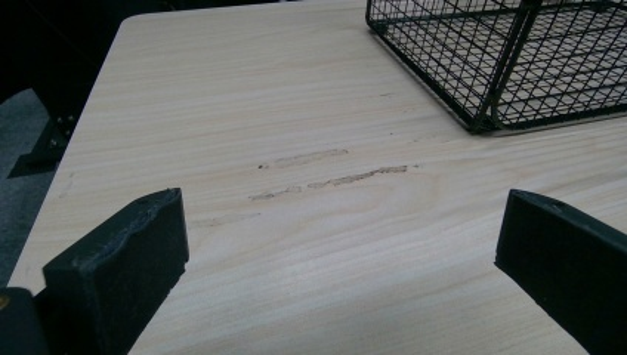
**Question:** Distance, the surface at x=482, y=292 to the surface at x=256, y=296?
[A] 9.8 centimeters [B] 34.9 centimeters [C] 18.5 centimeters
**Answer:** A

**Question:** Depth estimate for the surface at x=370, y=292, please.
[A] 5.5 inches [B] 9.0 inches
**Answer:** A

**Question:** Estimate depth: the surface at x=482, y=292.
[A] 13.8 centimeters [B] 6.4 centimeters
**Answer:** A

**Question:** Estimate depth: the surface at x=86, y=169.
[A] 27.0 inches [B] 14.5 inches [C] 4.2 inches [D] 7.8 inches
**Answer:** D

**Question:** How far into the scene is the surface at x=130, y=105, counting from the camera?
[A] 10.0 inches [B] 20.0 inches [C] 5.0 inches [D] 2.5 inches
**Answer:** A

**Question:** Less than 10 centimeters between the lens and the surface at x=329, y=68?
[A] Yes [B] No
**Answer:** B

